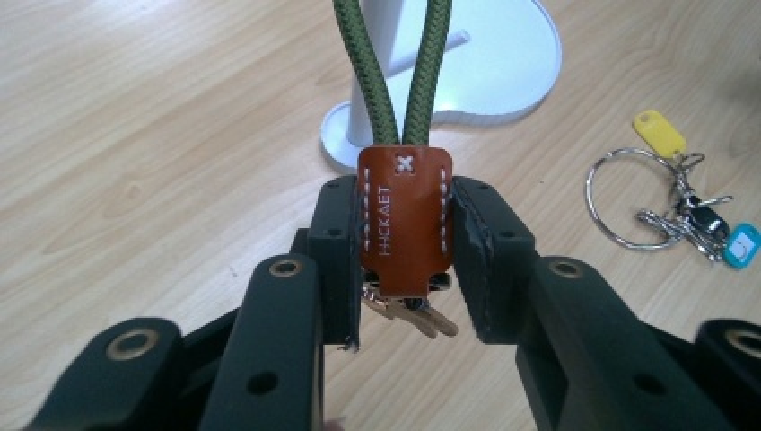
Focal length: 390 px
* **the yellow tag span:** 0.047 meters
